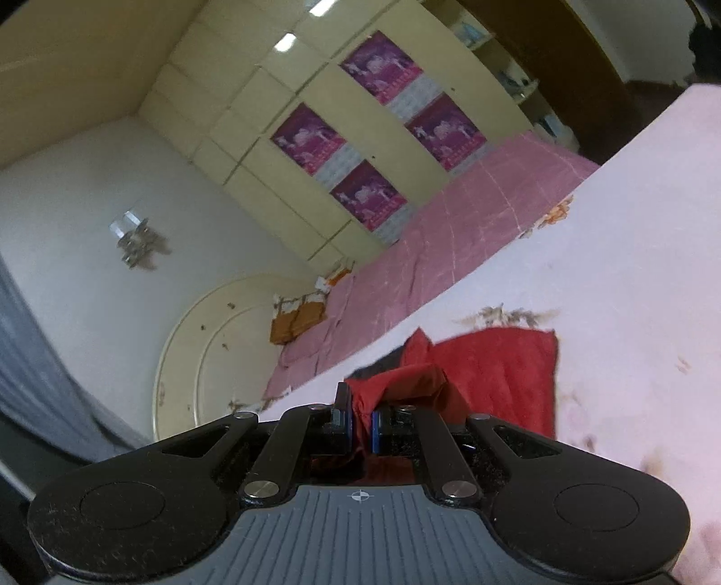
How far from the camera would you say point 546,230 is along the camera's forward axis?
0.498m

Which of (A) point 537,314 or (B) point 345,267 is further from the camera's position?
(B) point 345,267

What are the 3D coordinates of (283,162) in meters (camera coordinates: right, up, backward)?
(-0.588, 1.143, -2.314)

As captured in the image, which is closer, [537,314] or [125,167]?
[537,314]

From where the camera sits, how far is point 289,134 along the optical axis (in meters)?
2.182

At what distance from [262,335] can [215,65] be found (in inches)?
81.17

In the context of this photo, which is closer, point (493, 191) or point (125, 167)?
point (493, 191)

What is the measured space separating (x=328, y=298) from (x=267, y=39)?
77.41 inches

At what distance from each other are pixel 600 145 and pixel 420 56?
4.974 feet

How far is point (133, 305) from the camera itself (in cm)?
154.4

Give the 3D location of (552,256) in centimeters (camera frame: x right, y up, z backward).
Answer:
(29.0, 8.8, -45.2)

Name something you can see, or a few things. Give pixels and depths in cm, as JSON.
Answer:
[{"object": "floral sheet", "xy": [631, 279], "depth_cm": 30.5}, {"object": "round headboard", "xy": [207, 342], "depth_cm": 174.2}, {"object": "jacket", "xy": [500, 365], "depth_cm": 38.6}]

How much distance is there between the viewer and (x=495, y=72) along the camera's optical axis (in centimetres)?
201.0

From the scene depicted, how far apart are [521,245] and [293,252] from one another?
7.916 feet

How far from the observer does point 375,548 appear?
47 mm

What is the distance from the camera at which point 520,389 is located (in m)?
0.335

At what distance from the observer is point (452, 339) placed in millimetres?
518

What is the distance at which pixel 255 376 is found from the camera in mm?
1855
